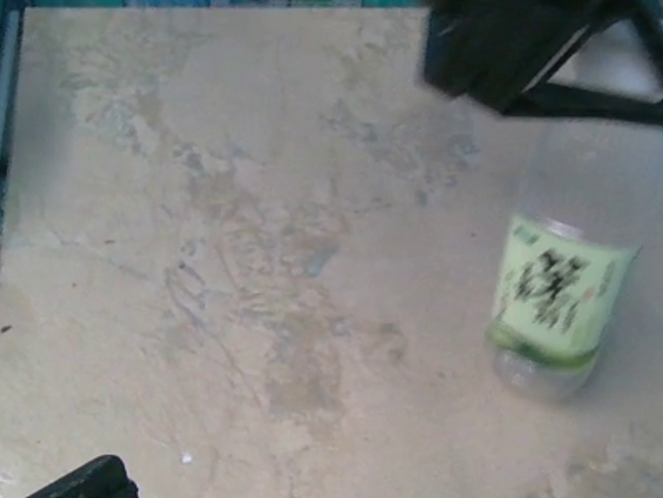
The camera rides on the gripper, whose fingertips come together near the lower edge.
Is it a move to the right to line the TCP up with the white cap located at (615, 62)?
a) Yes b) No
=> a
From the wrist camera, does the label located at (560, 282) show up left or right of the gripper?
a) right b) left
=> a
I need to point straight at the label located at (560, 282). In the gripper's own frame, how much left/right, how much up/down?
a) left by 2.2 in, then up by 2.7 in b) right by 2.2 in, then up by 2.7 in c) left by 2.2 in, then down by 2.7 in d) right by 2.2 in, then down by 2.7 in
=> d
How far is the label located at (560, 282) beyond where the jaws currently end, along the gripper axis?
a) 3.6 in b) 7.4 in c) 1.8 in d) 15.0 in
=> b
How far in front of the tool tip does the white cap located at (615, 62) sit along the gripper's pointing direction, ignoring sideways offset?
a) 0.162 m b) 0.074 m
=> a
